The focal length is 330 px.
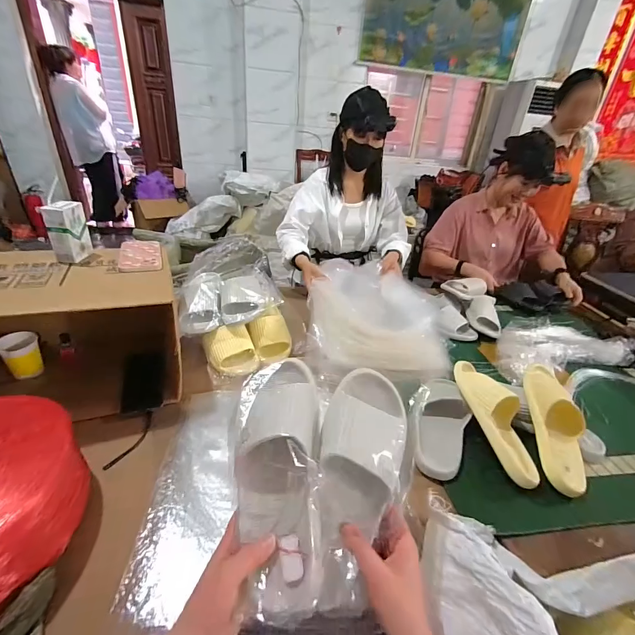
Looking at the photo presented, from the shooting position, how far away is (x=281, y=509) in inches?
14.56

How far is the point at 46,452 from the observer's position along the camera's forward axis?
1.467ft

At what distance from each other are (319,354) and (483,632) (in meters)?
0.586

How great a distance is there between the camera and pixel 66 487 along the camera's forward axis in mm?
452

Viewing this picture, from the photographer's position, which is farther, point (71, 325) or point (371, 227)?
point (371, 227)

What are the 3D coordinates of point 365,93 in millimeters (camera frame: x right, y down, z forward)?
(173, -807, 1191)

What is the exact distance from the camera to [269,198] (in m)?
2.643

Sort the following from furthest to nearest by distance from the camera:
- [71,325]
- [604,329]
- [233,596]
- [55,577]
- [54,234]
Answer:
[604,329]
[71,325]
[54,234]
[55,577]
[233,596]

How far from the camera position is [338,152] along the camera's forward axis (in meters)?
1.277

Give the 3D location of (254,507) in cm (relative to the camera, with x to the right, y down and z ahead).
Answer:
(-7.1, 21.6, 37.5)

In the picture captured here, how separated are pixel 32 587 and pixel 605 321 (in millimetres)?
1881

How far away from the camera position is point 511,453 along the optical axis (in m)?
0.629

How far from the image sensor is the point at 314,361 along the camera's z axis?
0.859 m

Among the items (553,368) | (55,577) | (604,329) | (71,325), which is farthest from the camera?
(604,329)

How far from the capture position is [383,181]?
1.414 meters

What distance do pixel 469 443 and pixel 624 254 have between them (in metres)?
2.002

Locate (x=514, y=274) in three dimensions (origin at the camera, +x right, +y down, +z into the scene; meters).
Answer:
(1.081, -0.238, 1.820)

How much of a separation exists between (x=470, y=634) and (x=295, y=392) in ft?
1.169

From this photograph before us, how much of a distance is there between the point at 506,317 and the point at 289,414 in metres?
1.174

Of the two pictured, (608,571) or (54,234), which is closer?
(608,571)

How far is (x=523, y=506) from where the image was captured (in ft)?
1.990

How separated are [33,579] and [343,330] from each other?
680mm

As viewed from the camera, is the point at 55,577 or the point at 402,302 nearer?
the point at 55,577
